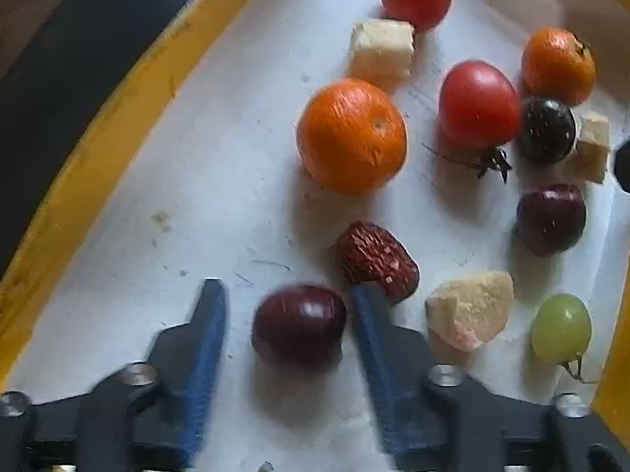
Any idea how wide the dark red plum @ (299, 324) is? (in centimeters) Roughly 2.6 centimeters.
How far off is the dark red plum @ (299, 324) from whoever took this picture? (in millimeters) It's about 117 millimeters away.
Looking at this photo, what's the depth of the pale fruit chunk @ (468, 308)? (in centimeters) 12.7 centimeters.
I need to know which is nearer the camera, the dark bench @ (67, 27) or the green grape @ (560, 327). Going with the green grape.
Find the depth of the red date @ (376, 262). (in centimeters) It's 12.9 centimeters away.
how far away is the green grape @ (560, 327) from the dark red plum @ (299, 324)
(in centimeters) Estimated: 9.5 centimeters.
